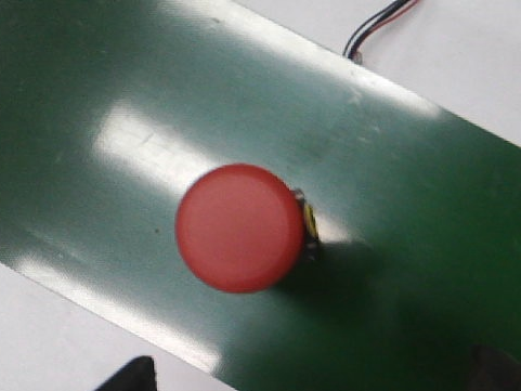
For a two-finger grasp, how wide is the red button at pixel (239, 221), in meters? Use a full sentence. Measured across, the red button at pixel (239, 221) comes to 0.032 m.
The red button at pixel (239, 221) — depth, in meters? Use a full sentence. Looking through the camera, the red button at pixel (239, 221) is about 0.130 m away.
